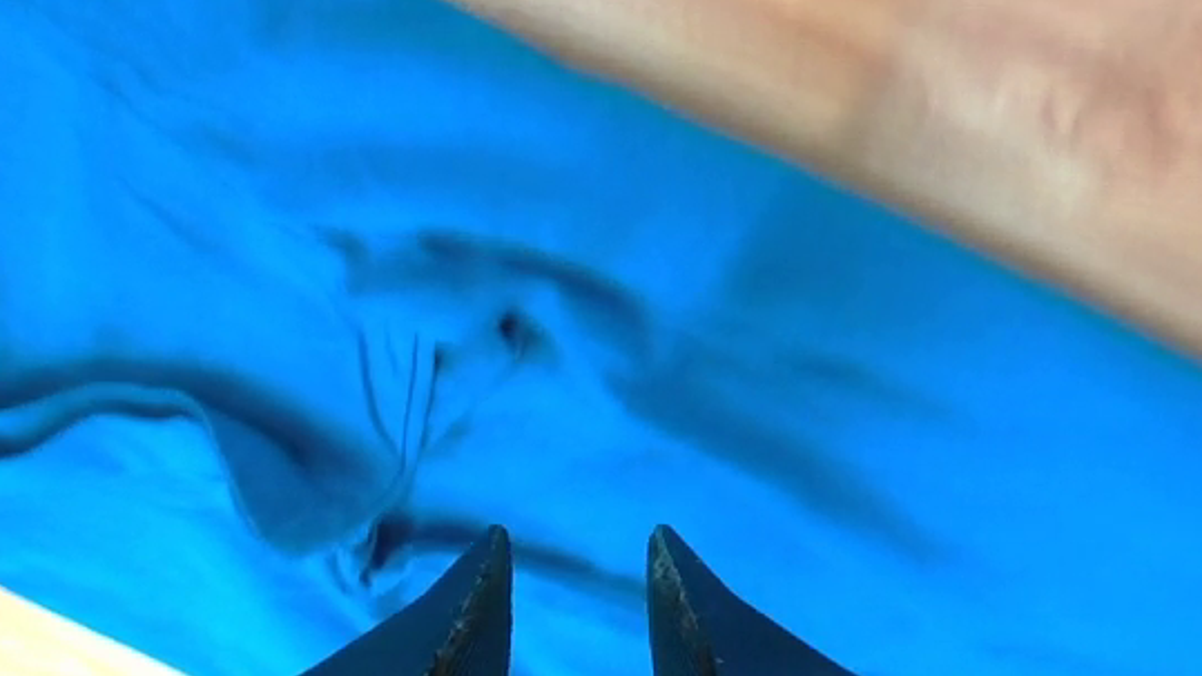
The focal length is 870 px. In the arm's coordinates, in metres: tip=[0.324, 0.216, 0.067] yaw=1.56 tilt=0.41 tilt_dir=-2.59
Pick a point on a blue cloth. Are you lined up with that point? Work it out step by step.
Blue cloth: at (286, 284)
Going straight down, the gripper lands at: (629, 423)
Gap right in the image ≈ -0.076 m
Gap up in the image ≈ 0.026 m
Image right, in the arm's axes = (cos(yaw), sin(yaw)) = (cos(1.56), sin(1.56)) = (0.011, 1.000)
Image up, in the arm's axes = (-sin(yaw), cos(yaw)) = (-1.000, 0.011)
Move = gap right · image right + gap up · image up = -0.076 · (0.011, 1.000) + 0.026 · (-1.000, 0.011) = (-0.027, -0.076) m
Target = tip + move = (0.324, 0.216) + (-0.027, -0.076) = (0.297, 0.140) m
Length of the move = √((-0.027)² + (-0.076)²) = 0.081 m
Lined up (within 0.02 m)? 0.081 ≥ 0.02, so no
